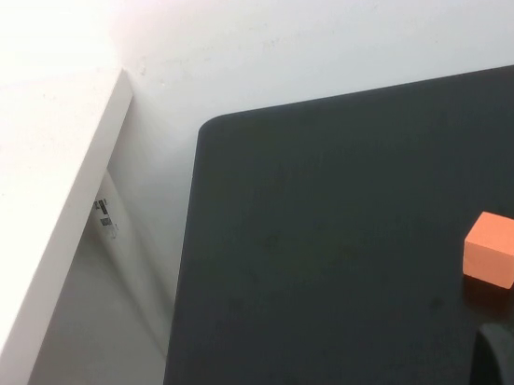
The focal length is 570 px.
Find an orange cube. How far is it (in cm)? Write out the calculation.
Location: (496, 248)
Endpoints: (486, 282), (504, 217)
Span in the image = sqrt((504 - 486)^2 + (282 - 217)^2) = 67 px
Physical span: about 5.4 cm
Depth = focal length * physical span / span in the image = 570 * 5.4 / 67 = 45.9 cm
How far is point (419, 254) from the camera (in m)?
0.492
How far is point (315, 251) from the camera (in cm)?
51.5
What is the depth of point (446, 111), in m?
0.664
